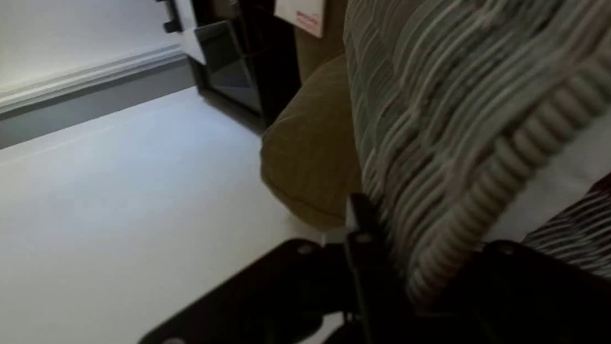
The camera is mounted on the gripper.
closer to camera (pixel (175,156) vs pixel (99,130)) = pixel (175,156)
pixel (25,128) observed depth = 4 ft
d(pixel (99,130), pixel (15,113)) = 1 ft
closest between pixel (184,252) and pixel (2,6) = pixel (184,252)
